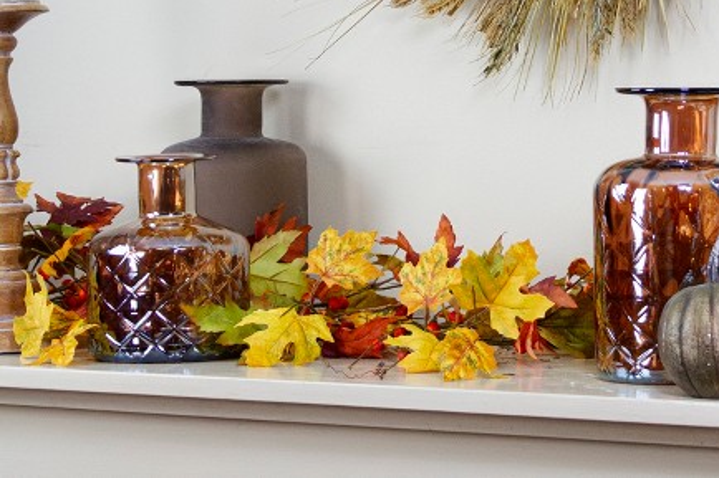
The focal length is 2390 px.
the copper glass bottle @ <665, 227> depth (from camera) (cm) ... 181.7
